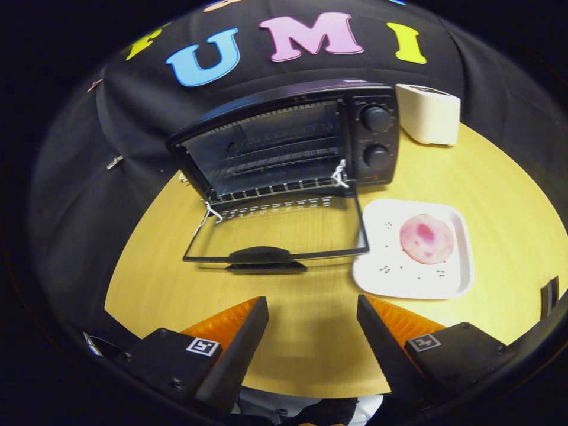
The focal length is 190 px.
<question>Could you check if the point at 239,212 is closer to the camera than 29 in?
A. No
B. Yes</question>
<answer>B. Yes</answer>
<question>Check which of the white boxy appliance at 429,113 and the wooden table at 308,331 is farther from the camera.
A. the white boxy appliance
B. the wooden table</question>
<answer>A. the white boxy appliance</answer>
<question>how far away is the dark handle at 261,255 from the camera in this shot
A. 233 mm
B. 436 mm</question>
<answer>A. 233 mm</answer>
